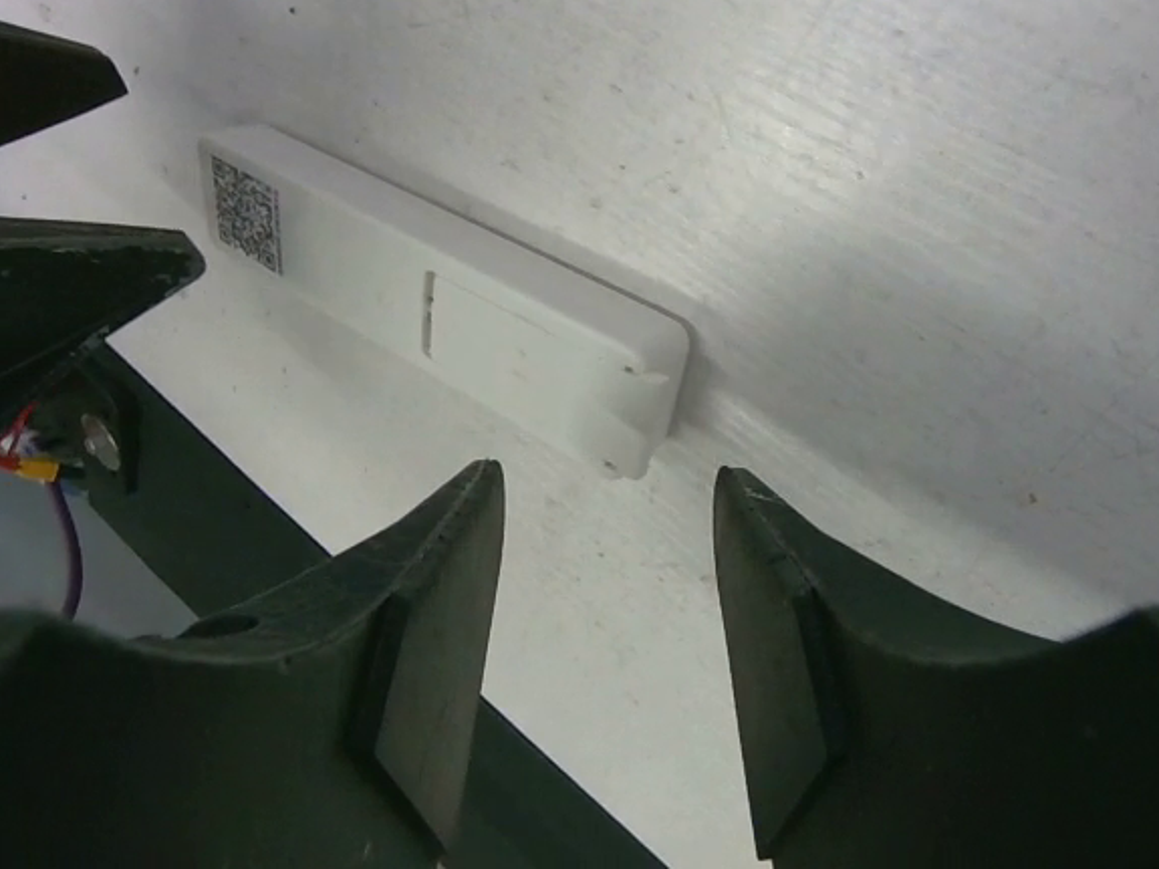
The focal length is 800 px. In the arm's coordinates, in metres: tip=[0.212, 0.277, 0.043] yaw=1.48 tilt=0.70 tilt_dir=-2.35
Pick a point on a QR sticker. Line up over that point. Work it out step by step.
QR sticker: at (246, 202)
Spot straight below the gripper: (671, 427)
Offset right in the picture ≈ -0.129 m
Offset up in the picture ≈ 0.033 m
Picture right, in the arm's axes = (cos(yaw), sin(yaw)) = (cos(1.48), sin(1.48)) = (0.091, 0.996)
Picture up, in the arm's axes = (-sin(yaw), cos(yaw)) = (-0.996, 0.091)
Move = offset right * picture right + offset up * picture up = -0.129 * (0.091, 0.996) + 0.033 * (-0.996, 0.091) = (-0.045, -0.125) m
Target = tip + move = (0.212, 0.277) + (-0.045, -0.125) = (0.167, 0.152) m
Distance to move = sqrt((-0.045)^2 + (-0.125)^2) = 0.133 m
Lined up already (within 0.02 m)? 0.133 >= 0.02, so no
